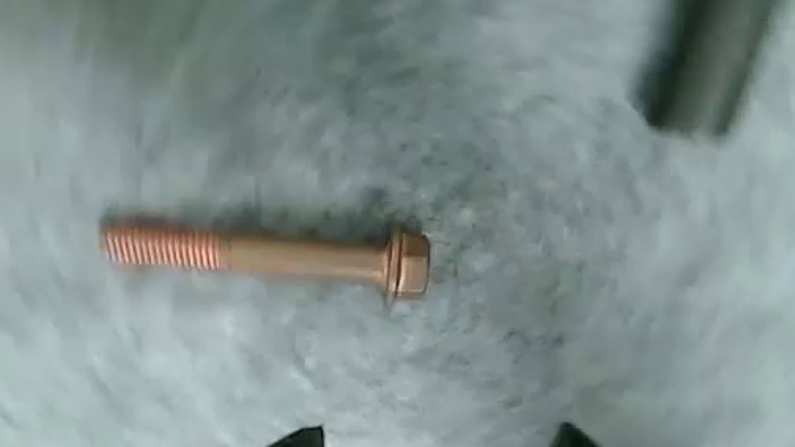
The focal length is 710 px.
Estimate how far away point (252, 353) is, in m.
0.18
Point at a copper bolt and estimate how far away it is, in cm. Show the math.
Pixel: (394, 265)
Edge pixels: (108, 257), (428, 266)
Span in the image = sqrt((428 - 108)^2 + (266 - 257)^2) = 320 px
Actual span ≈ 7.6 cm
Depth = focal length * actual span / span in the image = 710 * 7.6 / 320 = 16.9 cm
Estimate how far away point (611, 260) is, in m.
0.18
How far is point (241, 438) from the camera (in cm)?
19.7
